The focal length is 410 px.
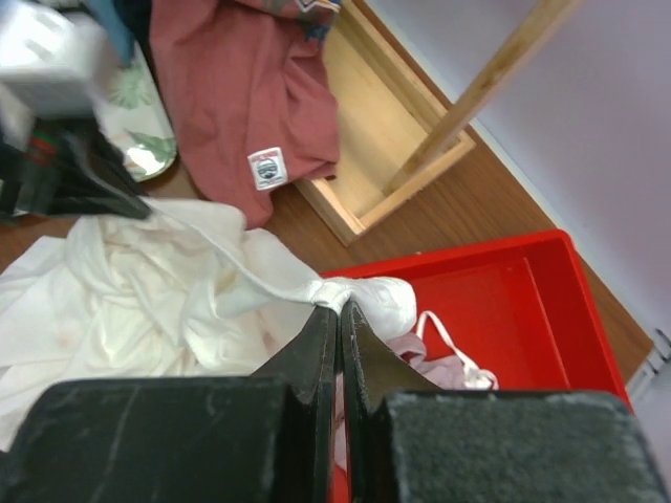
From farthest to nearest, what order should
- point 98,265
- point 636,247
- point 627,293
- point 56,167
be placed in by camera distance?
point 627,293, point 636,247, point 98,265, point 56,167

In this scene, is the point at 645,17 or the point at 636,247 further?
the point at 636,247

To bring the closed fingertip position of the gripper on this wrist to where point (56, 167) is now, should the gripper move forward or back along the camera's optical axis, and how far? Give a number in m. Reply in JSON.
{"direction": "forward", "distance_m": 0.120}

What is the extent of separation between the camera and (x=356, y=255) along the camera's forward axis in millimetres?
557

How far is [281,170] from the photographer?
1.530 feet

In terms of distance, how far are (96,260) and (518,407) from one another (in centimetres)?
45.2

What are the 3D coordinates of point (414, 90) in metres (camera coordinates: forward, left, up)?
(0.601, -0.103, 0.245)

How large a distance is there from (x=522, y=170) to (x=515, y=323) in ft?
0.868

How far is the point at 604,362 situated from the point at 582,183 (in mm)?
266

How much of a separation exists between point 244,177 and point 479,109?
0.266 meters

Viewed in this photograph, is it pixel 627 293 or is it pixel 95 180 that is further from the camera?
pixel 627 293

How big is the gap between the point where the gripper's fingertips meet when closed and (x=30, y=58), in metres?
0.185

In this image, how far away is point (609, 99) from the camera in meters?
0.522

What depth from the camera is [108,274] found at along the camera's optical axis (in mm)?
403

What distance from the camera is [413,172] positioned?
50.9cm

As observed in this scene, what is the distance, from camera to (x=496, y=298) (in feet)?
1.929

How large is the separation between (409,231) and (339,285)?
18.01 inches

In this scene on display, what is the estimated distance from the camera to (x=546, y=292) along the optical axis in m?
0.591

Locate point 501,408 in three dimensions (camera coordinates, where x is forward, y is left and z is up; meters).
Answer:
(0.032, -0.012, -0.012)

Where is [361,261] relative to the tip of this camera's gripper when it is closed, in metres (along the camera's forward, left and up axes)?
(0.407, -0.025, 0.013)

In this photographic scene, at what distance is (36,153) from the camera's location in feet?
0.789

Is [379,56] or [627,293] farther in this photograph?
[627,293]

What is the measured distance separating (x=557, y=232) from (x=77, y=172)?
0.544 metres

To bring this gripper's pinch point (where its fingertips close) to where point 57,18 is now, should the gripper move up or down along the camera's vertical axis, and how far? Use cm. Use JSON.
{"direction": "up", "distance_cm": 12.6}

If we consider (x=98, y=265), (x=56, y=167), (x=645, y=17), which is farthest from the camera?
(x=645, y=17)

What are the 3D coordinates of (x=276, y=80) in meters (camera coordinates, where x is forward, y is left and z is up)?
(0.476, 0.078, 0.206)

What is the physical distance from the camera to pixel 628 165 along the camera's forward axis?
1.813 ft
